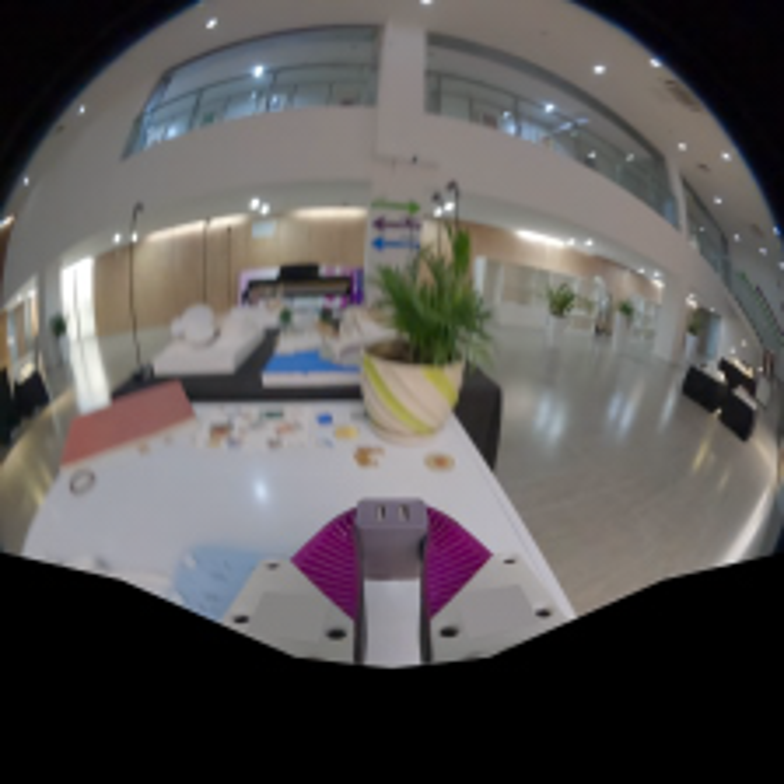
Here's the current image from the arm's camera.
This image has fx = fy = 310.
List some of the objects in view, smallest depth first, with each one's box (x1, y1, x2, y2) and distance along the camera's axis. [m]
- light blue mat: [172, 546, 262, 620], 0.209 m
- potted green plant: [360, 220, 490, 444], 0.451 m
- potted green plant: [546, 284, 578, 343], 4.233 m
- potted green plant: [612, 298, 634, 340], 4.666 m

